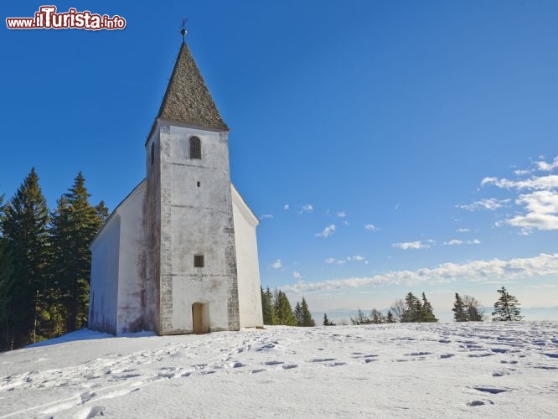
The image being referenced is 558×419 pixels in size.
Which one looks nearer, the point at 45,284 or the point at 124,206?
the point at 124,206

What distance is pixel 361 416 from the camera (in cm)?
323

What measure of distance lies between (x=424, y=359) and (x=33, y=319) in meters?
34.4

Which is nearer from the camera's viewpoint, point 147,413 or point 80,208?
point 147,413

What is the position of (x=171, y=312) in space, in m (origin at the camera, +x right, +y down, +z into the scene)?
(-4.78, 4.59, 15.46)

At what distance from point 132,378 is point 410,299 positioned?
62.3 meters

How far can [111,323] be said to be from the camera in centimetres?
1823

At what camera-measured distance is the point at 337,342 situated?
30.7 feet

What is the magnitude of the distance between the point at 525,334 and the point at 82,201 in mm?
37809

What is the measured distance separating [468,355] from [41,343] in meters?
18.4

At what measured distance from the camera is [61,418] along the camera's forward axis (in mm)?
3609

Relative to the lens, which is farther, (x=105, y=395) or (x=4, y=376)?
(x=4, y=376)

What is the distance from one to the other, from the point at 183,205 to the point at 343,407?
49.3 feet

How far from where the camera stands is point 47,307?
30.8 meters

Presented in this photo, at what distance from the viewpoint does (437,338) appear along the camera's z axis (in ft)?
29.8

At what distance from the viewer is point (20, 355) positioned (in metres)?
11.7

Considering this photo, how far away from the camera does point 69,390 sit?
197 inches

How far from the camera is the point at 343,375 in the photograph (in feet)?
16.7

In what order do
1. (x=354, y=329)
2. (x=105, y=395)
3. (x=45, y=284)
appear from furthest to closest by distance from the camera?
(x=45, y=284), (x=354, y=329), (x=105, y=395)

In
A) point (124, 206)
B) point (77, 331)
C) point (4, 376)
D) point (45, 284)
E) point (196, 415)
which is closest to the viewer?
point (196, 415)

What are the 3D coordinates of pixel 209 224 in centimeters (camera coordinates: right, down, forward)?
(-350, 74, 1761)

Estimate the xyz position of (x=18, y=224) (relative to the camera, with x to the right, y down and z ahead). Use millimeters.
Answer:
(-22681, 1274, 30266)

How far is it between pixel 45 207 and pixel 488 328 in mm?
36166
